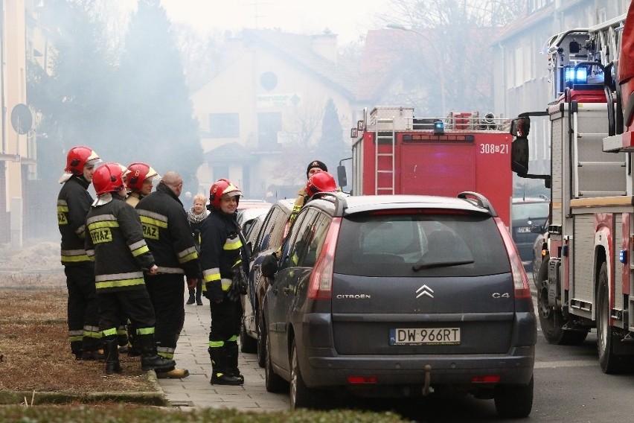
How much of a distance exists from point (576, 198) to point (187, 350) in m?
4.18

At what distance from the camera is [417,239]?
8.10 m

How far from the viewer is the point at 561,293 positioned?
42.4ft

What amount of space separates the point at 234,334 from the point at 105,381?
1.20 metres

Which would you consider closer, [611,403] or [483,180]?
[611,403]

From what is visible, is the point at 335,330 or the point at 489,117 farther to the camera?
the point at 489,117

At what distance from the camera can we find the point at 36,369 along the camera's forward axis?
10.0 metres

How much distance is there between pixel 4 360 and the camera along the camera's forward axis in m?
10.6

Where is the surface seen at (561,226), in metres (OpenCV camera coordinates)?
(2.48, 0.15, 13.05)

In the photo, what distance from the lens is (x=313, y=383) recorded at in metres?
7.95

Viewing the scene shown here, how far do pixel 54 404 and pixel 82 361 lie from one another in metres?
2.60

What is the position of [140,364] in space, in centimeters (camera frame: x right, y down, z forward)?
(-151, 131, 1100)

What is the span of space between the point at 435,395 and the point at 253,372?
3.38m

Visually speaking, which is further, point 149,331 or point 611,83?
point 611,83

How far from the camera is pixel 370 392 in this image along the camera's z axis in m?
7.96

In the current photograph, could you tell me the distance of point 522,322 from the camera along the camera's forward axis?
804 cm

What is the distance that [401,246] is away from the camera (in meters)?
8.13

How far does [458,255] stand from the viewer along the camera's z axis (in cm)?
810

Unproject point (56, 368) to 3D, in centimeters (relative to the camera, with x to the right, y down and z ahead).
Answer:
(-207, 124, 1020)

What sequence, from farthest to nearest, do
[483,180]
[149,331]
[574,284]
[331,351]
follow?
[483,180] > [574,284] > [149,331] > [331,351]

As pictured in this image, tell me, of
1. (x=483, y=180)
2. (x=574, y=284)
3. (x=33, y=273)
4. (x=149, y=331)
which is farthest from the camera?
(x=33, y=273)

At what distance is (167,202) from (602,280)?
3.79 m

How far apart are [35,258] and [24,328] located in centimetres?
2046
